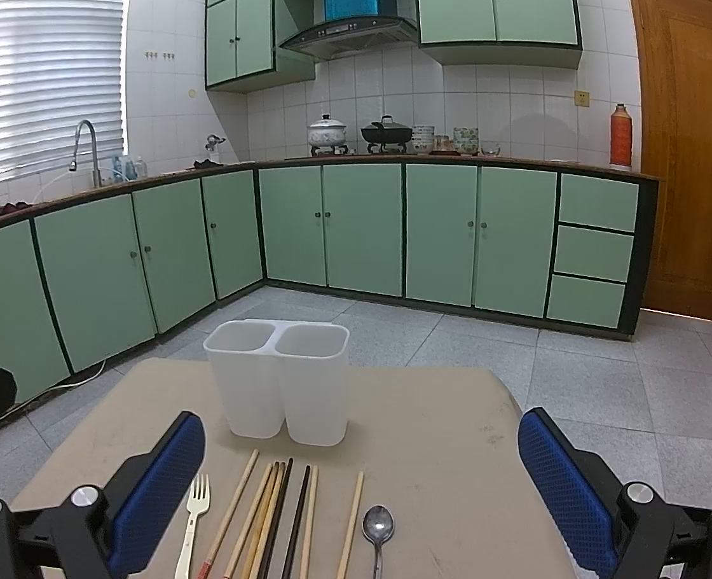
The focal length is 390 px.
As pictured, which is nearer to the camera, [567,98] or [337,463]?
[337,463]

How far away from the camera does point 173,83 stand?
6.925 feet

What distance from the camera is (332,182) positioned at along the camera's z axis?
203.2cm

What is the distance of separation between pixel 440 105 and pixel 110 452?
91.98 inches

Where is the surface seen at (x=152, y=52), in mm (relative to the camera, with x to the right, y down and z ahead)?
(-1293, -1510, 1895)

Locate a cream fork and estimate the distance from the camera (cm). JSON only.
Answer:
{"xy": [190, 536], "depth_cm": 28.3}

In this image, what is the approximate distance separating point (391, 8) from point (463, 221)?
146.4cm

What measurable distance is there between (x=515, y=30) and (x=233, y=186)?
1.71 metres

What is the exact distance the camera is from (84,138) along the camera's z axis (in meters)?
1.65

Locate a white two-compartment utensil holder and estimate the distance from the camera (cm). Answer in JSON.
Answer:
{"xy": [285, 383], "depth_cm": 38.5}

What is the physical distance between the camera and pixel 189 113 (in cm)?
229.0

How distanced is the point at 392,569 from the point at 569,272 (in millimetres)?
1669

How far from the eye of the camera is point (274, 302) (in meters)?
2.21

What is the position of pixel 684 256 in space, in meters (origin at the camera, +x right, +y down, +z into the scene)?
(1.930, -0.210, 1.691)

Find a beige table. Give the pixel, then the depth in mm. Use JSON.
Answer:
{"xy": [457, 504], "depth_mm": 321}

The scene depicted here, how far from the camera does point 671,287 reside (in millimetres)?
1784

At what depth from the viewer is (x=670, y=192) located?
1.63 m

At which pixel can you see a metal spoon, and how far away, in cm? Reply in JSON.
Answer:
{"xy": [376, 567], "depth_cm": 26.0}

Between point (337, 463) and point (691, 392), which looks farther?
point (691, 392)

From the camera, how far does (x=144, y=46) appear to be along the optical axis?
5.992 ft

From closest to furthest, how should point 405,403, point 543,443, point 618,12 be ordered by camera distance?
point 543,443 → point 405,403 → point 618,12
